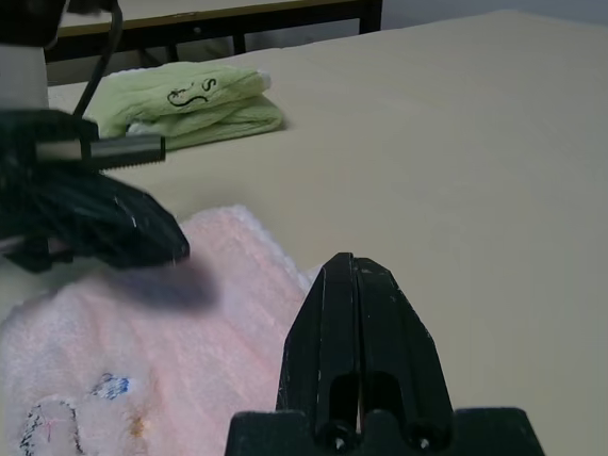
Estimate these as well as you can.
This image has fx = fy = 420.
The surface at column 365, row 454 to the towel at column 111, row 351, how far? A rough figure will do. Spell it out.
=> Seventeen centimetres.
Report the depth value at the towel at column 111, row 351. A rough figure will do. Spell it out.
=> Nineteen centimetres.
How far is the surface at column 155, row 87 from the surface at column 70, row 133? A rough figure will do. Spell it out.
=> Twenty-four centimetres.
The surface at column 365, row 454 or the surface at column 155, row 87: which one is nearer the camera?
=> The surface at column 365, row 454.
For this image, determine the depth of the surface at column 552, row 160. A rough figure will do. Spell it out.
=> Thirty-seven centimetres.
How far does the surface at column 574, row 177 lie from the point of view of this shot? A rough figure will do. Spell it out.
=> Thirty-four centimetres.
Say whether the surface at column 26, row 5 is located less than 10 centimetres from the camera that shot this.
=> No.
